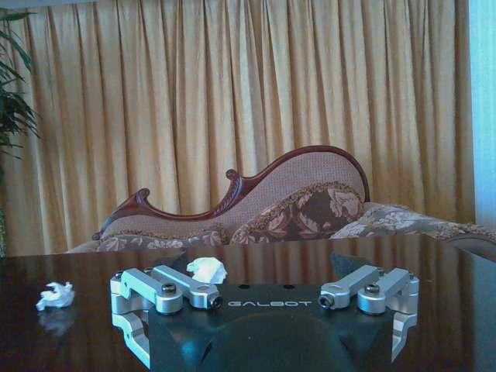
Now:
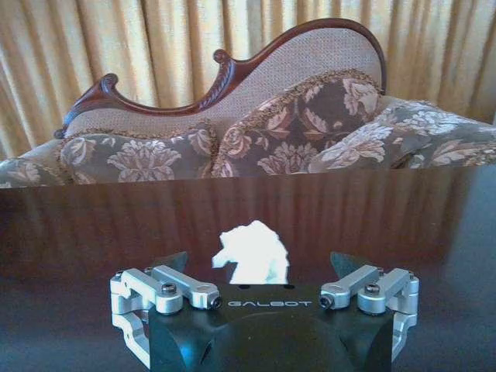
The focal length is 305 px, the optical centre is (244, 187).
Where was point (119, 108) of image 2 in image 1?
[148, 214]
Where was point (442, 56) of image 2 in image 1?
[419, 171]
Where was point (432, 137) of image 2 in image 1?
[397, 230]
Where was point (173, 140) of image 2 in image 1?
[189, 240]
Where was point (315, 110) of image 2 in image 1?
[307, 214]
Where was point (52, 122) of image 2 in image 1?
[90, 229]
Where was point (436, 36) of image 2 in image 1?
[411, 155]
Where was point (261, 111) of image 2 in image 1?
[263, 215]
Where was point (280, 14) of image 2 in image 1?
[281, 143]
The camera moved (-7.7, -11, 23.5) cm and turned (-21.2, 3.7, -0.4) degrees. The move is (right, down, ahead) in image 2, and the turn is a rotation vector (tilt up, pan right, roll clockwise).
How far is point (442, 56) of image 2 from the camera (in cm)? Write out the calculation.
Match in image 1: (419, 171)
Lens distortion: small
Corrected for the turn = (419, 171) rotated by (21.2, -3.7, 0.4) degrees = (409, 54)
Disparity in x = 409 − 442 = -33 px
Pixels from centre = 409 − 244 = 165 px
Depth = (focal length × move right − pixels from centre × move ahead) / disparity = (305 × (-7.7) − 165 × 23.5) / (-33) = (-2348.5 − 3877.5) / (-33) = -6226 / (-33) = 188.7 cm
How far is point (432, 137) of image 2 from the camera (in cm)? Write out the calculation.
Match in image 1: (397, 230)
Lens distortion: small
Corrected for the turn = (397, 230) rotated by (21.2, -3.7, 0.4) degrees = (375, 117)
Disparity in x = 375 − 432 = -57 px
Pixels from centre = 375 − 244 = 131 px
Depth = (focal length × move right − pixels from centre × move ahead) / disparity = (305 × (-7.7) − 131 × 23.5) / (-57) = (-2348.5 − 3078.5) / (-57) = -5427 / (-57) = 95.2 cm
